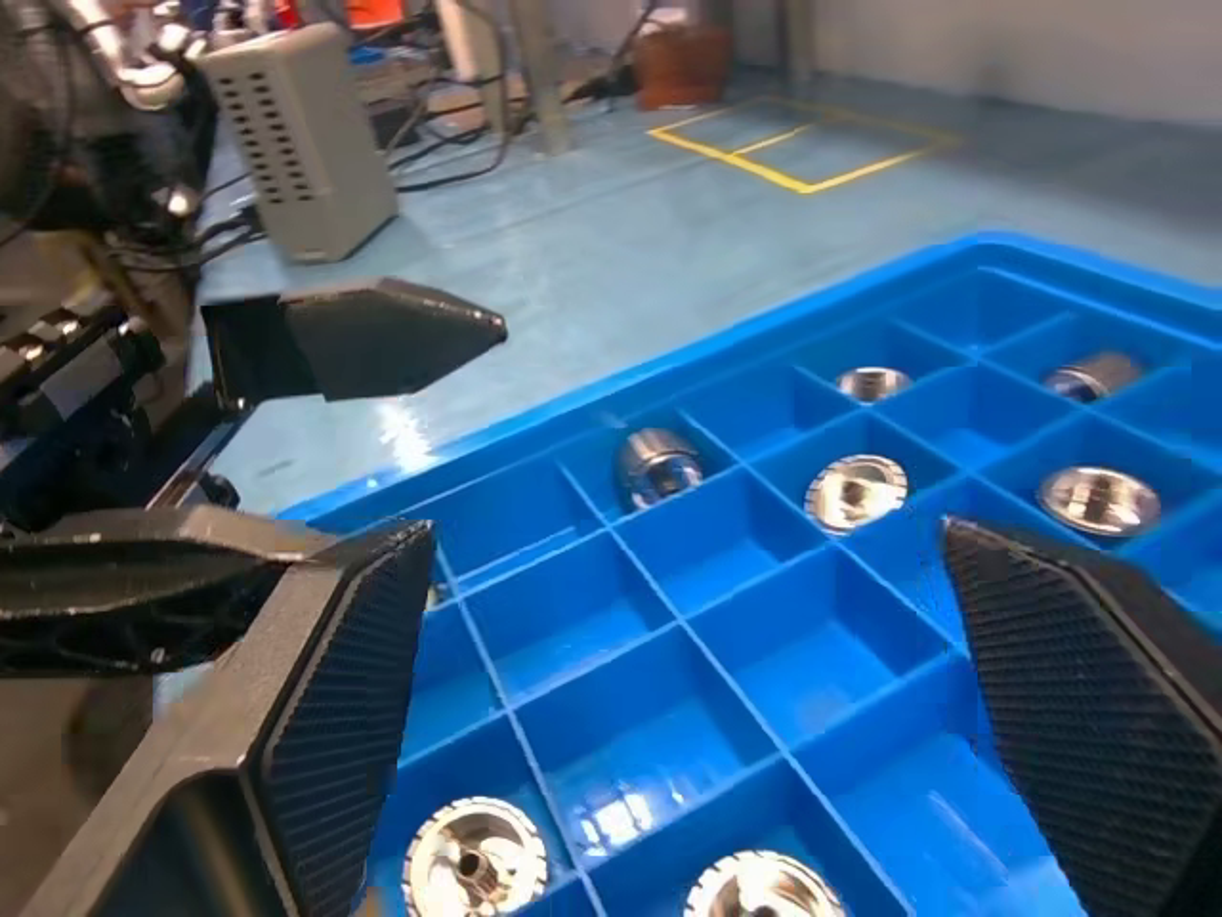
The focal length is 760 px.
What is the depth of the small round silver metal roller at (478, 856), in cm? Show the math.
Real size ≈ 3.5 cm
Edges: (407, 856), (545, 856)
Size in the image = 545 − 407 = 138 px
Depth = focal length × real size ÷ size in the image = 760 × 3.5 ÷ 138 = 19.3 cm
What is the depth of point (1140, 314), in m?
0.287
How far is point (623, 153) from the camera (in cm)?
75.6
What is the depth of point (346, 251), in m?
0.624
